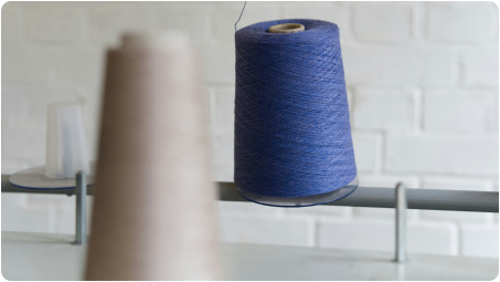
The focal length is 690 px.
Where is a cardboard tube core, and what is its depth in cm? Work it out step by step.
Pixel: (287, 28)
Edge pixels: (268, 30), (305, 27)
Apparent size = sqrt((305 - 268)^2 + (30 - 27)^2) = 37 px
Actual size: about 3.9 cm
Distance from the camera = focal length * actual size / apparent size = 690 * 3.9 / 37 = 72.7 cm
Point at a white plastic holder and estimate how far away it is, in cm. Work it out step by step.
Pixel: (65, 141)
Edge pixels: (64, 102), (66, 177)
Apparent size = sqrt((66 - 64)^2 + (177 - 102)^2) = 75 px
Actual size: about 8.5 cm
Distance from the camera = focal length * actual size / apparent size = 690 * 8.5 / 75 = 78.2 cm
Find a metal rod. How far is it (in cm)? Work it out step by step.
Pixel: (401, 222)
Edge pixels: (401, 183), (401, 261)
Apparent size = 261 - 183 = 78 px
Actual size: about 8.7 cm
Distance from the camera = focal length * actual size / apparent size = 690 * 8.7 / 78 = 77.0 cm
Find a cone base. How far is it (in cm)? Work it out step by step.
Pixel: (301, 199)
Edge pixels: (243, 197), (357, 187)
Apparent size = sqrt((357 - 243)^2 + (197 - 187)^2) = 114 px
Actual size: about 12.3 cm
Distance from the camera = focal length * actual size / apparent size = 690 * 12.3 / 114 = 74.4 cm
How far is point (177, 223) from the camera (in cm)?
41.5
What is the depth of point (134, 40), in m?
0.416
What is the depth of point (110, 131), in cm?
41.4
